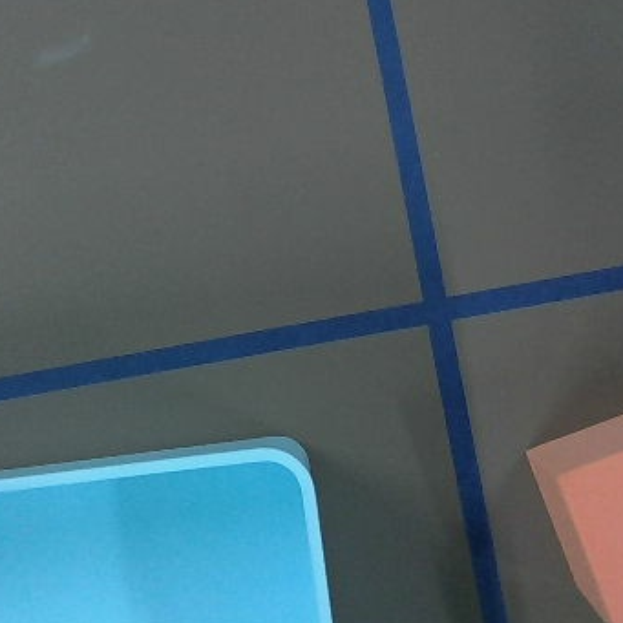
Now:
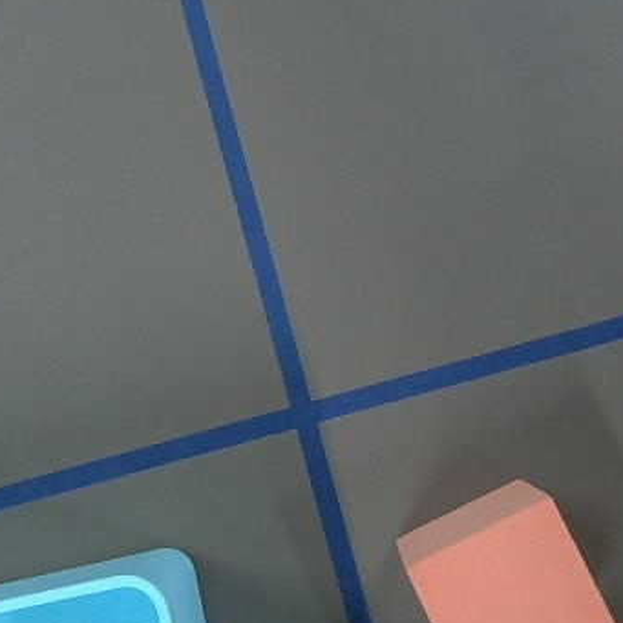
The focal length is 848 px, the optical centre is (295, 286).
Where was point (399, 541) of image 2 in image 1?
[530, 452]
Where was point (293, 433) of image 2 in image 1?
[423, 329]
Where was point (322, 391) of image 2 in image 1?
[459, 287]
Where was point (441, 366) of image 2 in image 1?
[592, 271]
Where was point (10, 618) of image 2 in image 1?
[111, 493]
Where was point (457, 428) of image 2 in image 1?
[604, 339]
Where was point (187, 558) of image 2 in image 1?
[302, 448]
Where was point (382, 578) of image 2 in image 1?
[507, 489]
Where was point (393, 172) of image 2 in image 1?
[560, 54]
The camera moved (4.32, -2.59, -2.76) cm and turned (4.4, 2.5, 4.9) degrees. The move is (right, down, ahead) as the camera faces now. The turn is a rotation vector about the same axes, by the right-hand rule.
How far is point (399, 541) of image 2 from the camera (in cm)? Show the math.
In image 1: (530, 452)
Lens distortion: small
With the camera's turn undone = (530, 452) rotated by (-4.4, -2.5, -4.9) degrees = (510, 499)
Parallax in x = 510 - 399 = 111 px
Pixels from centre = 510 - 295 = 215 px
Depth = (focal length * move right - pixels from centre * move ahead) / parallax = (848 * 4.32 - 215 * (-2.76)) / 111 = (3663.36 - (-593.4)) / 111 = 4256.76 / 111 = 38.3 cm
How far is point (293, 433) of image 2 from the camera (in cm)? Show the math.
In image 1: (423, 329)
Lens distortion: small
With the camera's turn undone = (423, 329) rotated by (-4.4, -2.5, -4.9) degrees = (392, 385)
Parallax in x = 392 - 293 = 99 px
Pixels from centre = 392 - 295 = 97 px
Depth = (focal length * move right - pixels from centre * move ahead) / parallax = (848 * 4.32 - 97 * (-2.76)) / 99 = (3663.36 - (-267.72)) / 99 = 3931.08 / 99 = 39.7 cm
